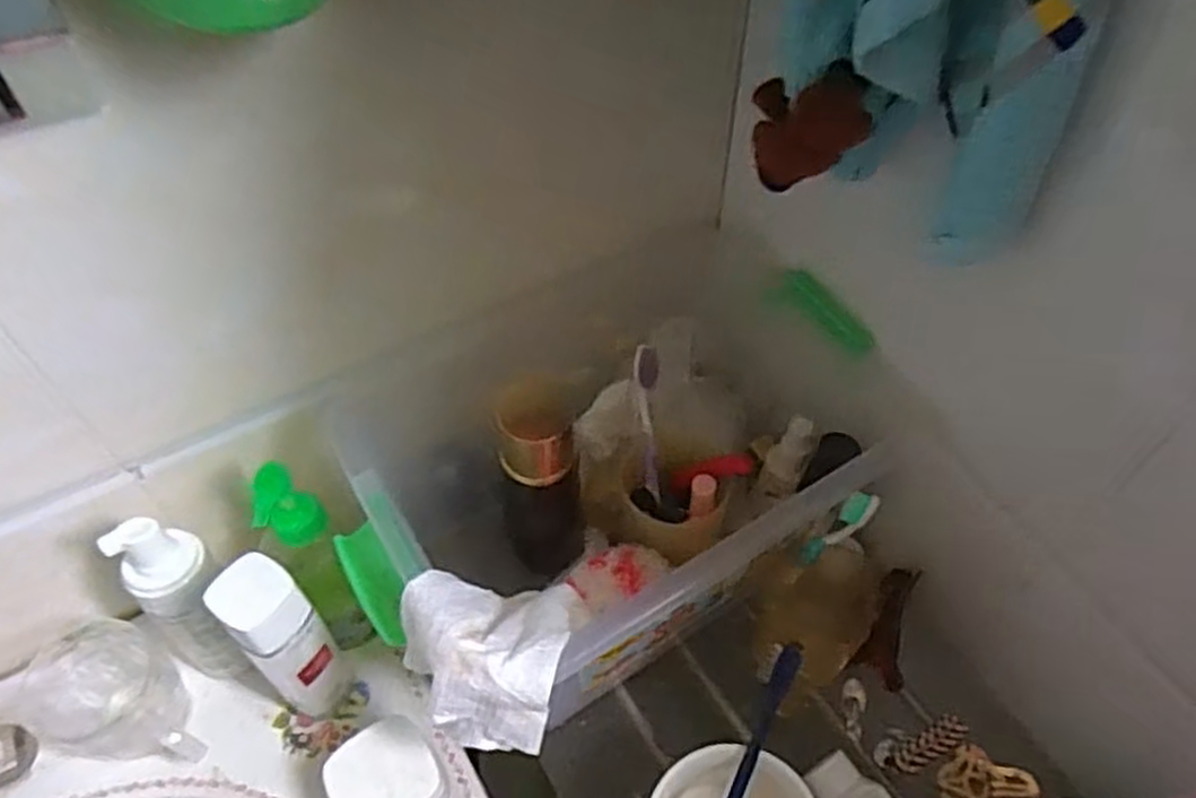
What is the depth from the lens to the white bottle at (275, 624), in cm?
50.8
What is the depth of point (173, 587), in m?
0.495
